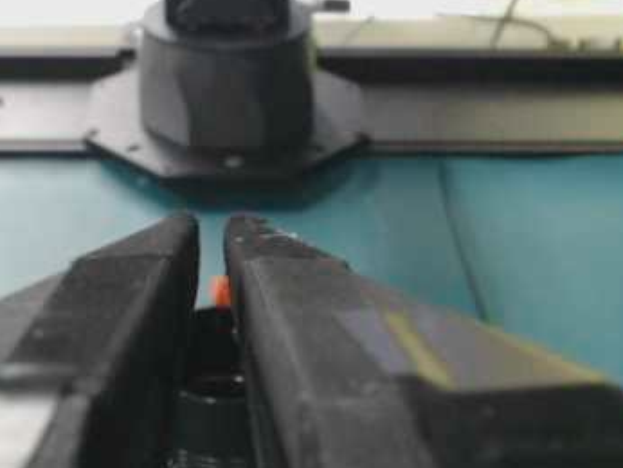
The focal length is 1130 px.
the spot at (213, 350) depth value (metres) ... 0.561
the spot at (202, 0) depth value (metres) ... 0.654
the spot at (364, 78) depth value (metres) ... 0.933
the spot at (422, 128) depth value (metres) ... 0.859
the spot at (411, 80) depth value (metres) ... 0.936
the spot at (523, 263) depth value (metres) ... 0.699
